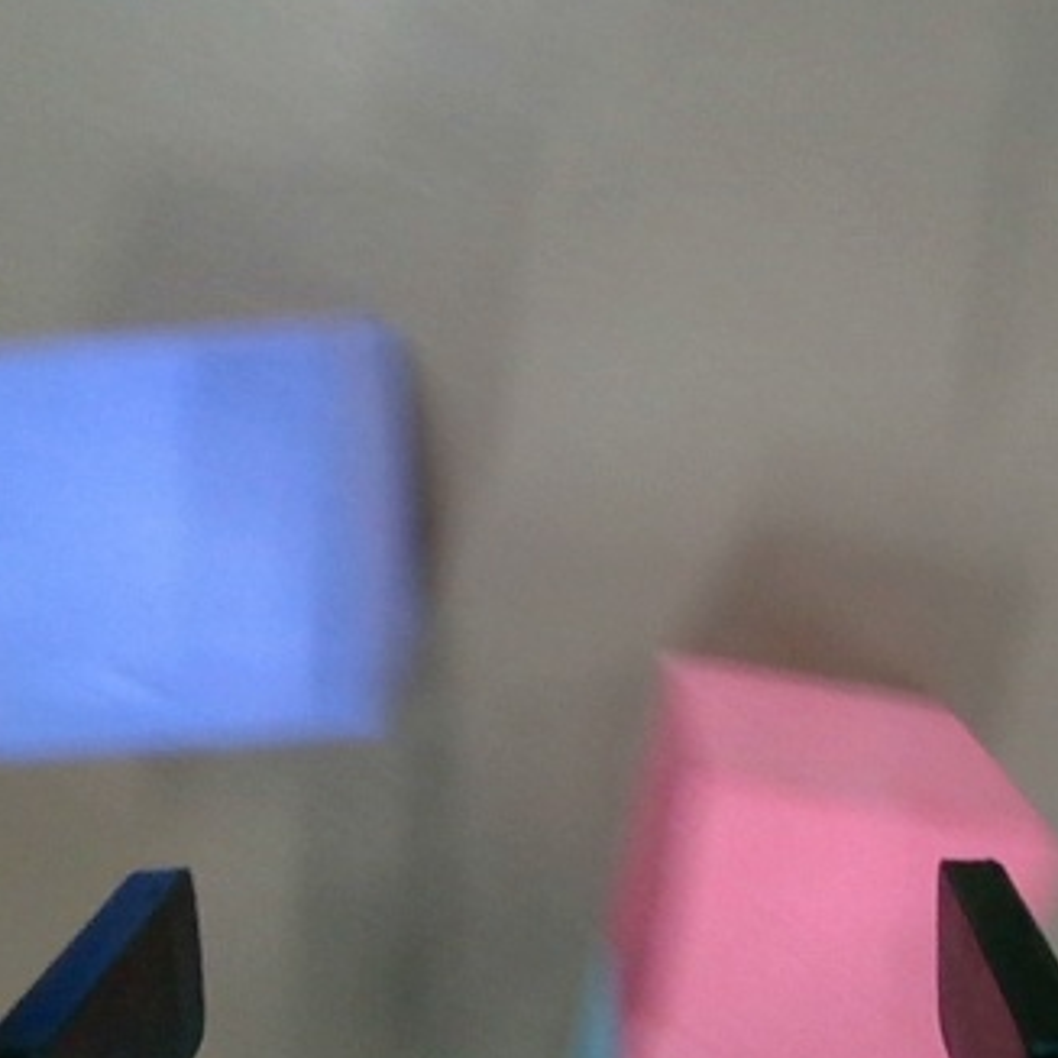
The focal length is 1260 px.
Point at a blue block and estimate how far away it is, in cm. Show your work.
Location: (173, 522)
Opposite edges: (150, 334), (180, 747)
Apparent size = sqrt((180 - 150)^2 + (747 - 334)^2) = 414 px
Actual size ≈ 6.0 cm
Distance = focal length * actual size / apparent size = 1260 * 6.0 / 414 = 18.3 cm
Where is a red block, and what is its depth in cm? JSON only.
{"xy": [807, 804], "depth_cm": 18.9}
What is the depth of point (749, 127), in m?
0.238
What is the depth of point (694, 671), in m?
0.246
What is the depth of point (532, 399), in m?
0.243
